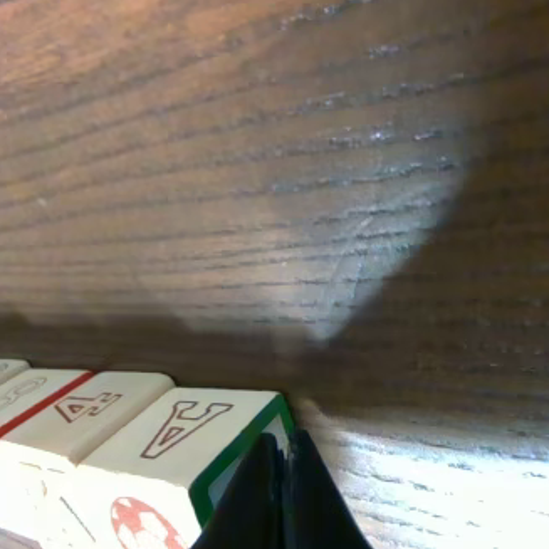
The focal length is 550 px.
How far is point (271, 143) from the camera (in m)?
0.088
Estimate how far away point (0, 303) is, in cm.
15.4
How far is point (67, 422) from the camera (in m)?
0.114
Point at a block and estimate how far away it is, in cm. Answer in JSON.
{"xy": [146, 487], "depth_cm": 9.1}
